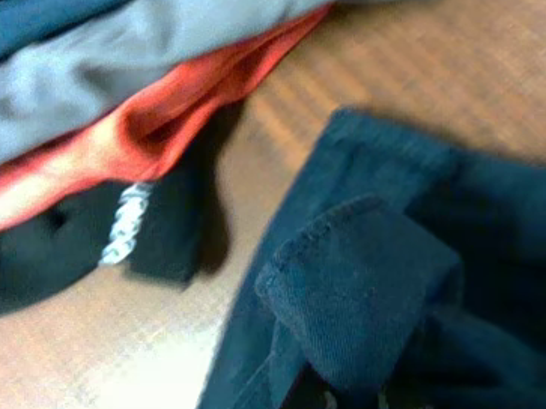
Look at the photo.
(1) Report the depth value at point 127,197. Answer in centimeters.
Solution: 17.9 centimeters.
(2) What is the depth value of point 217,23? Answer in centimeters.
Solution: 15.3 centimeters.
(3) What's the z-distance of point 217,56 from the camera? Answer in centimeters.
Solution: 16.7 centimeters.
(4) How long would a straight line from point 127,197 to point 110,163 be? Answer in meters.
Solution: 0.017 meters.
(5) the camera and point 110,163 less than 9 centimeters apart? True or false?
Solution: False.
